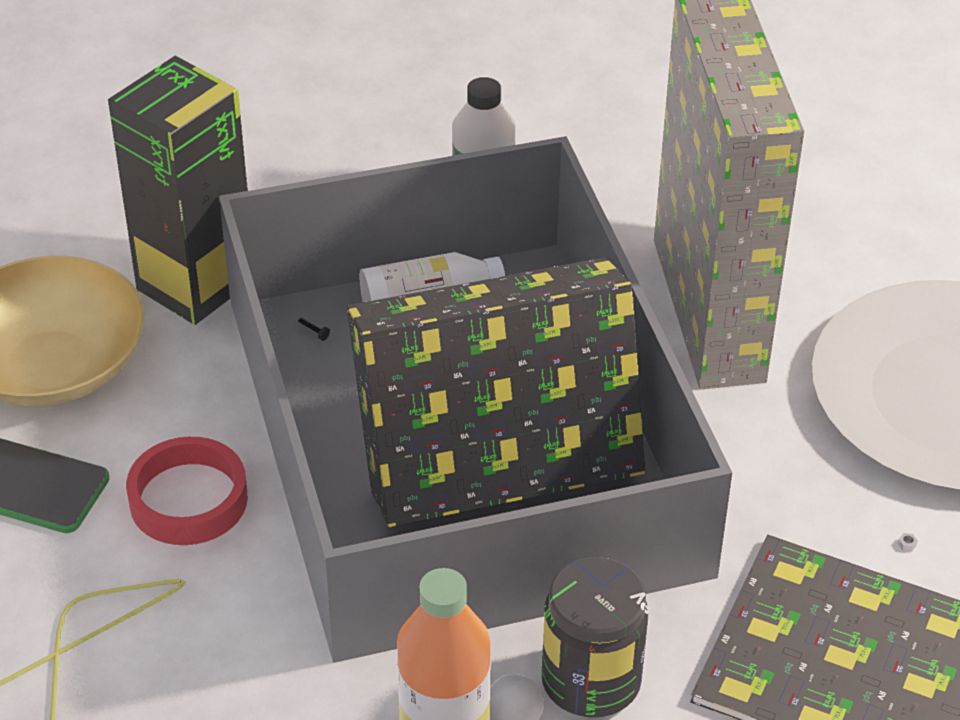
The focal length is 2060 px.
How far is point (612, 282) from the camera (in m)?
1.55
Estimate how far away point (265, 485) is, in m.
1.63
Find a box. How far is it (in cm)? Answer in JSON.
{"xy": [498, 389], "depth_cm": 154.6}
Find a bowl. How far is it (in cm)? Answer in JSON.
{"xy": [64, 328], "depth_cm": 174.9}
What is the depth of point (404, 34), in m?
2.06
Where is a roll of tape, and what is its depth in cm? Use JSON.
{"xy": [194, 524], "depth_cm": 157.0}
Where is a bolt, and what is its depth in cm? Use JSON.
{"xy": [320, 331], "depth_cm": 173.5}
